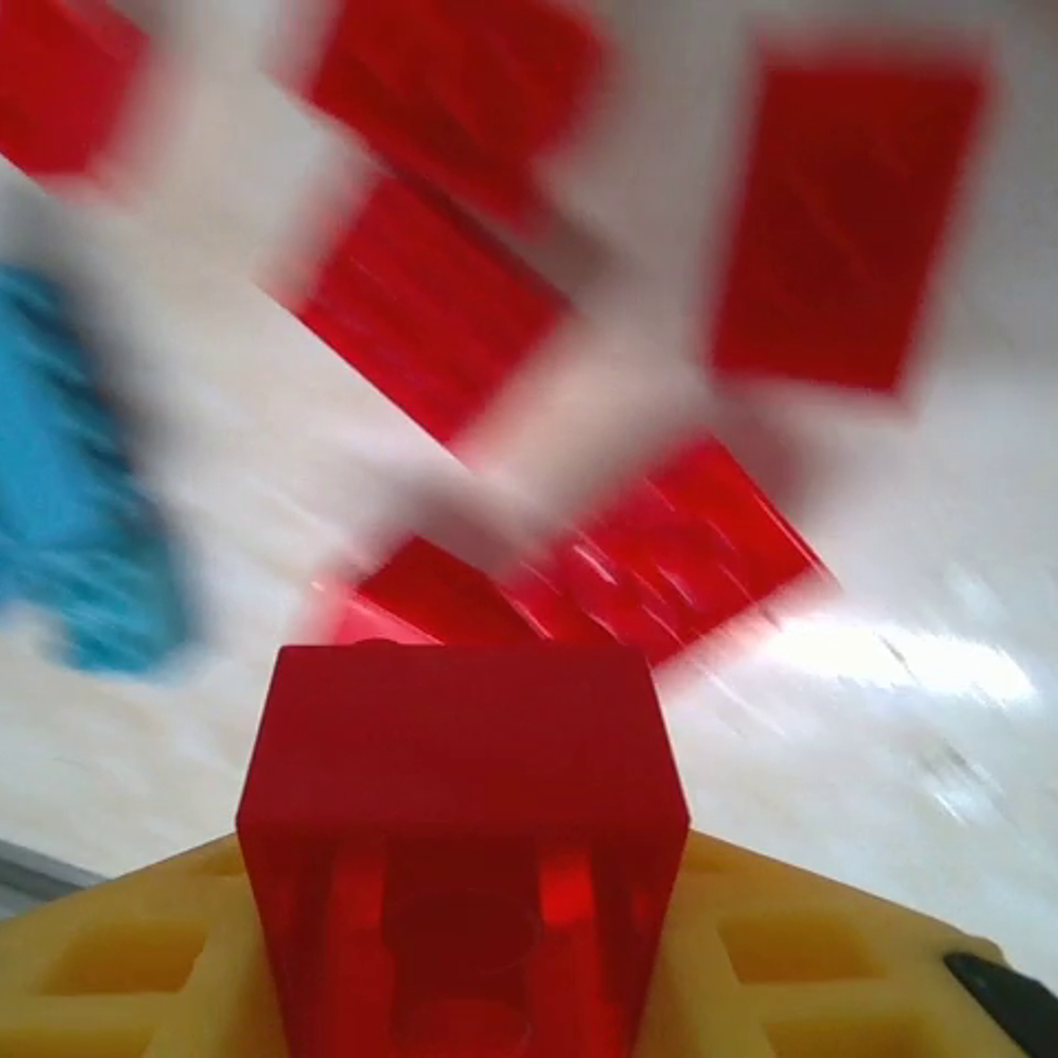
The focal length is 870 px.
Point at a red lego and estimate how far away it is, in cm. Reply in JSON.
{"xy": [466, 821], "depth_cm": 6.2}
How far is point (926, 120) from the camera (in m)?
0.117
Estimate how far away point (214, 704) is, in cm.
23.3
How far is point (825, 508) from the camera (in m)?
0.161
